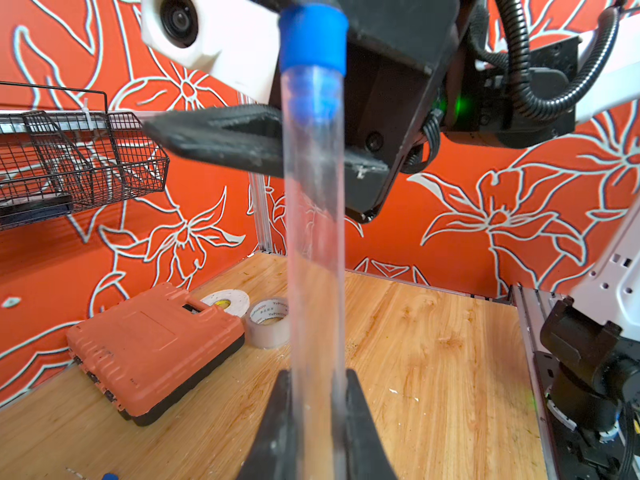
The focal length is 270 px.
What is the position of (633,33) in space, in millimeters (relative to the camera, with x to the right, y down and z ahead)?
(207, -128, 169)

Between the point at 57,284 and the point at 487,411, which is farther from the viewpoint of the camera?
the point at 57,284

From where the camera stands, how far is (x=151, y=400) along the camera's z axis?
376 millimetres

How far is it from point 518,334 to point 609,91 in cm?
44.6

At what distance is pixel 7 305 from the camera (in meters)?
0.440

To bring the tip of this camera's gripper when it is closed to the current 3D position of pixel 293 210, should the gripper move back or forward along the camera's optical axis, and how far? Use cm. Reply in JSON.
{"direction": "back", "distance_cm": 3.0}

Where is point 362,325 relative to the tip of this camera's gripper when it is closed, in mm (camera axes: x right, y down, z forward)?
(84, 111, 449)

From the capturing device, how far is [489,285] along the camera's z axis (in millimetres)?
664

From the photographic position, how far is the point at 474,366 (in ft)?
1.442

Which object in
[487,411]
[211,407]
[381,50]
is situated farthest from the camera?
[211,407]

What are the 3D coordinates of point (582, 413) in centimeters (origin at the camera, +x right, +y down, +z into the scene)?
(32.0, 19.8, 32.8)

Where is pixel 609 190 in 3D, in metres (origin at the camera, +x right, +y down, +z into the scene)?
(0.555, -0.089, 0.503)

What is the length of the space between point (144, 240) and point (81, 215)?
0.408 feet

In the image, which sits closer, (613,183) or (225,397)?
(225,397)

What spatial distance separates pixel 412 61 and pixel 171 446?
467 mm

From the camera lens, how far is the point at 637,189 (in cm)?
48.5

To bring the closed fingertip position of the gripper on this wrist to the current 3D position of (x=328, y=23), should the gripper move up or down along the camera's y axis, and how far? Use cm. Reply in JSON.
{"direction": "up", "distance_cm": 9.4}

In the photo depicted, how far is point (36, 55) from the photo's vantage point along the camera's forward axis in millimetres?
411

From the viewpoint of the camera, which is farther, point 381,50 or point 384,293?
point 384,293

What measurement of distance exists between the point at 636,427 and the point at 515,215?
371 millimetres

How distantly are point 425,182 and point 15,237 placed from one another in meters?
0.786

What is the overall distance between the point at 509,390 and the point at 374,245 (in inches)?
17.44

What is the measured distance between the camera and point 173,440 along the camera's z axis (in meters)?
0.367

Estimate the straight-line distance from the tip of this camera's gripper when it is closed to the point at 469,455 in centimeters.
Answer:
34.9

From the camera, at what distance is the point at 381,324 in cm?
54.2

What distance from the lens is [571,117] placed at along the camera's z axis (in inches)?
6.66

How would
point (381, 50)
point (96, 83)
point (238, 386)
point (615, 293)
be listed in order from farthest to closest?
point (96, 83) > point (238, 386) > point (615, 293) > point (381, 50)
